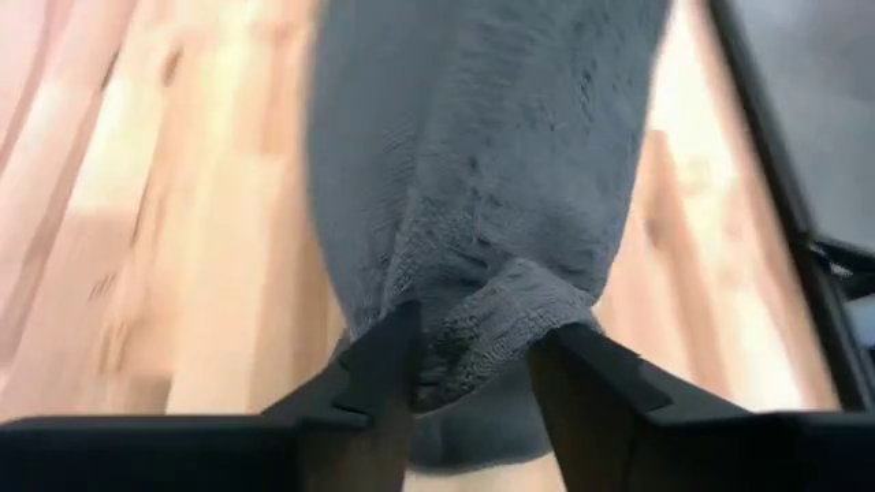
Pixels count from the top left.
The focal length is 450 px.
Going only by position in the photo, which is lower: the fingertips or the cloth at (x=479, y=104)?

the fingertips

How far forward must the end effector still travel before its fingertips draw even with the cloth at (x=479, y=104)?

2.5 cm

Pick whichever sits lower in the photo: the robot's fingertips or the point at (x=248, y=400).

the point at (x=248, y=400)

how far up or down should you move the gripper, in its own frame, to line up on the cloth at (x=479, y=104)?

5.0 cm up

